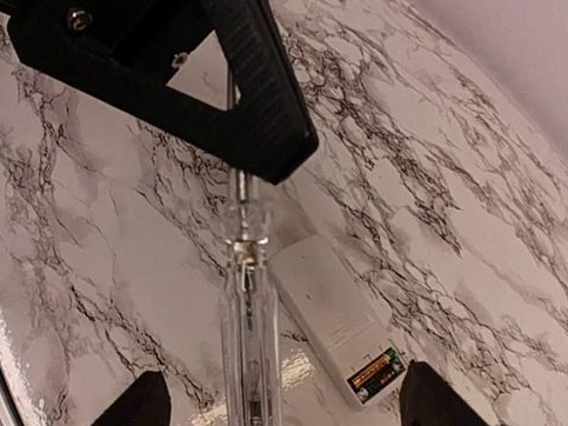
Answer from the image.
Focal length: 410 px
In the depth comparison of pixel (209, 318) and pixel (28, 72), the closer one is pixel (209, 318).
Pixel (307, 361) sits 0.278m from the camera.
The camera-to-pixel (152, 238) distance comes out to 0.291m.
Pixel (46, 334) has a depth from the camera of 0.232m.
